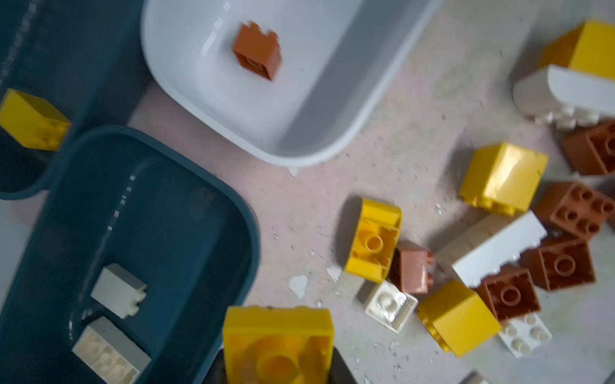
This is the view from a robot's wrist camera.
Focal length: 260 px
From the teal tub at x=247, y=211 to the yellow brick at x=278, y=360 it is 111 mm.
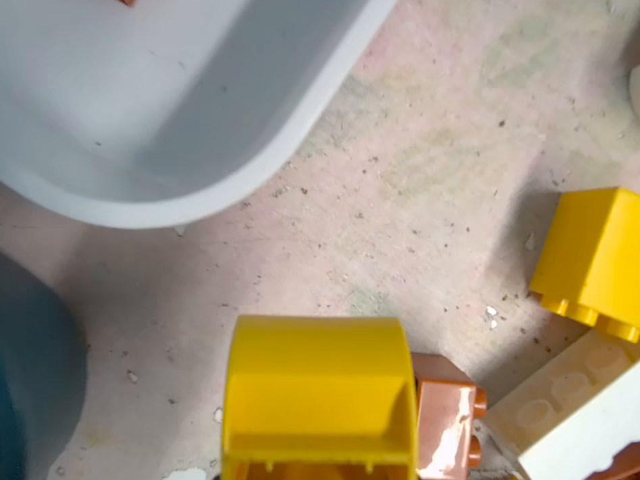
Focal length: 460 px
From point x=514, y=192 to the rounded yellow plastic brick at x=317, y=419 it is 136 mm.
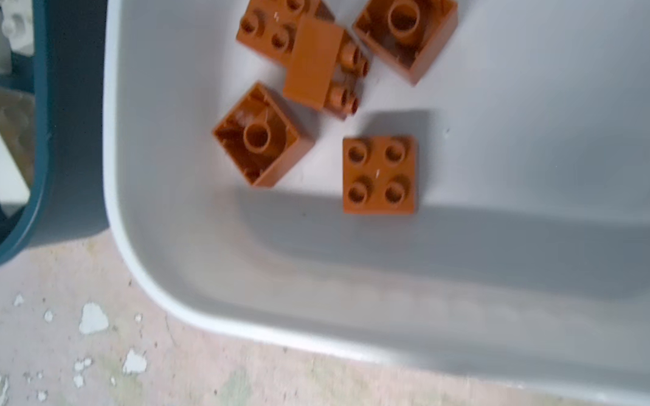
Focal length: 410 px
From the brown bricks at x=329, y=62 to point x=473, y=101 it is 67 mm.
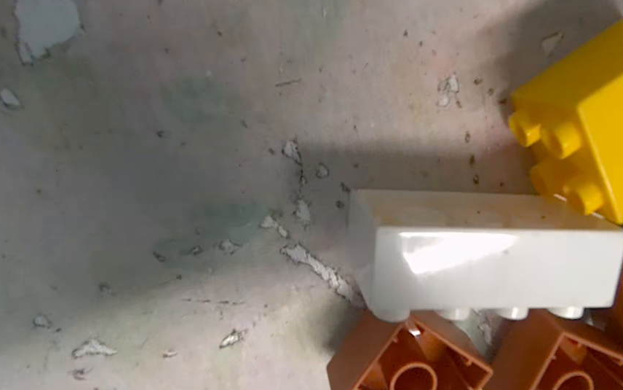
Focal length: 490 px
From the long white brick at x=487, y=256 to the upturned brown brick at x=407, y=384 it is 45 mm.
